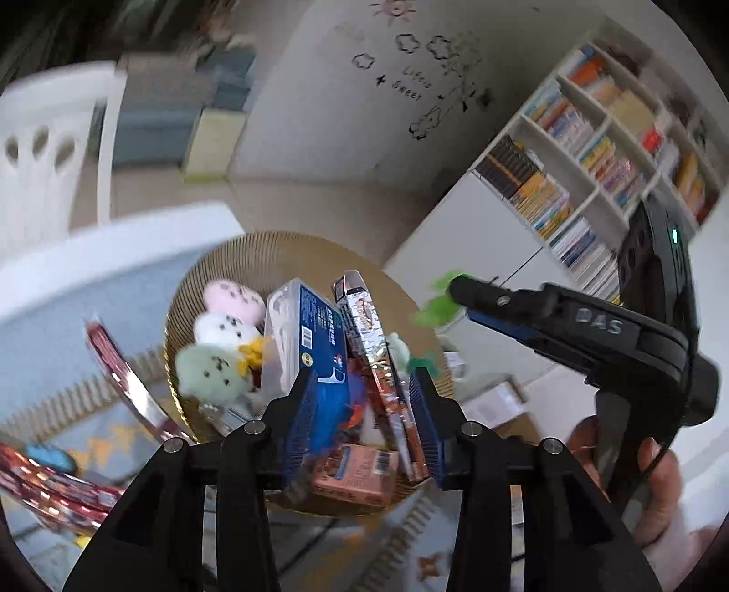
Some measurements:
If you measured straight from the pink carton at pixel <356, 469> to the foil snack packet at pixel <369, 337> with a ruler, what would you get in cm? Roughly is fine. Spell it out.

ten centimetres

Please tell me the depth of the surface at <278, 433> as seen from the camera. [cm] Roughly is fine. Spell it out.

eight centimetres

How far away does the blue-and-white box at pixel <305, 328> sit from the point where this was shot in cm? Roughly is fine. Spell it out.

seventeen centimetres

